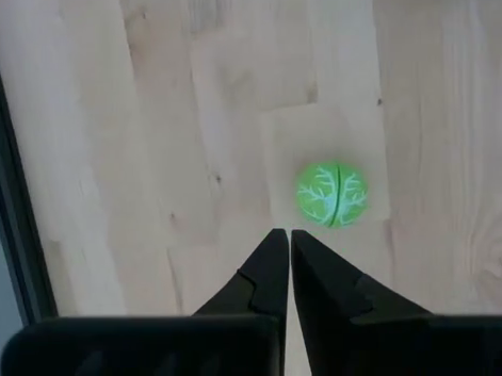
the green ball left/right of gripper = Right
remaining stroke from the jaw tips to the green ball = 0.125 metres
